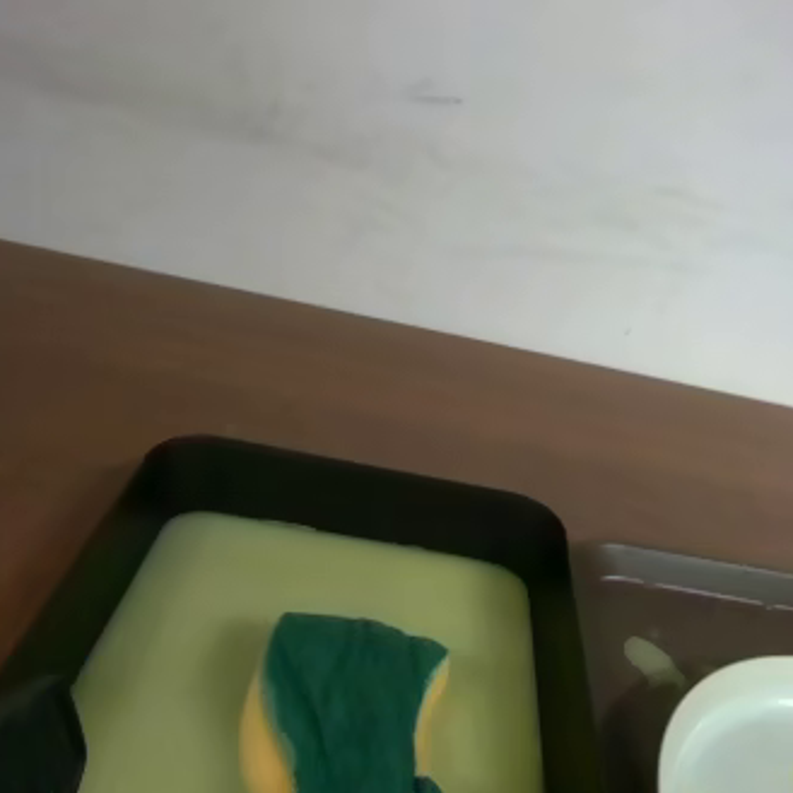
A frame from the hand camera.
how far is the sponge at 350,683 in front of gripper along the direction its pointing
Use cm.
Around 13.3 cm to go.
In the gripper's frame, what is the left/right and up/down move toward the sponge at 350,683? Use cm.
Move the gripper 4.1 cm left and 12.3 cm down.
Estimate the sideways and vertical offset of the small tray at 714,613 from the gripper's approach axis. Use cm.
You'd move 12.3 cm right and 18.3 cm down.
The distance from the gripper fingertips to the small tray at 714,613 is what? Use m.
That's about 0.330 m.
